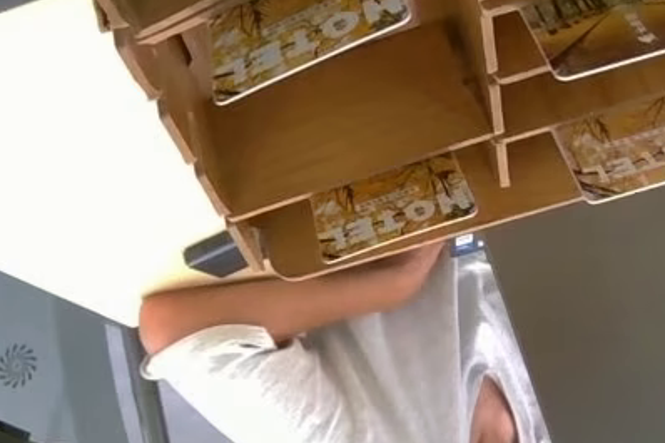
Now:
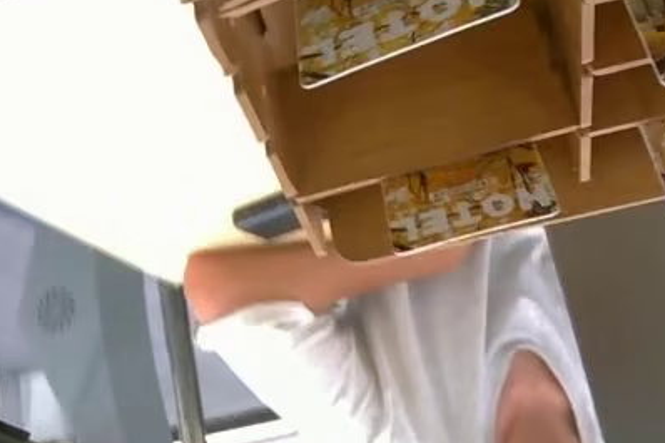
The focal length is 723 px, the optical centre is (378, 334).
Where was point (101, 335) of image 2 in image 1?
[63, 388]
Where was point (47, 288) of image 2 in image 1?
[7, 345]
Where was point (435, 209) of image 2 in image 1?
[361, 219]
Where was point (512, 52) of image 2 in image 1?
[426, 69]
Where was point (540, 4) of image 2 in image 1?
[450, 25]
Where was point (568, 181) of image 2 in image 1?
[490, 188]
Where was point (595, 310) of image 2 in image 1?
[538, 319]
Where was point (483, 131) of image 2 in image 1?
[403, 143]
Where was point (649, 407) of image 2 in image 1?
[596, 409]
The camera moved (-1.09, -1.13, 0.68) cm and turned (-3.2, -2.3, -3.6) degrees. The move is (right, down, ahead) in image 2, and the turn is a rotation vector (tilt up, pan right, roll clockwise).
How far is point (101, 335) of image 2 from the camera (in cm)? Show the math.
Same point in image 1: (63, 388)
Lens distortion: small
With the camera's turn undone = (63, 388) rotated by (3.2, 2.3, 3.6) degrees = (96, 328)
Parallax in y = 328 - 335 = -7 px, too small to triangulate
Depth ~ 137.1 cm
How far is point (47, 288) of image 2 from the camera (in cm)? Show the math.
Same point in image 1: (7, 345)
Lens distortion: small
With the camera's turn undone = (7, 345) rotated by (3.2, 2.3, 3.6) degrees = (44, 283)
Parallax in y = 283 - 288 = -5 px, too small to triangulate
Depth ~ 141.3 cm
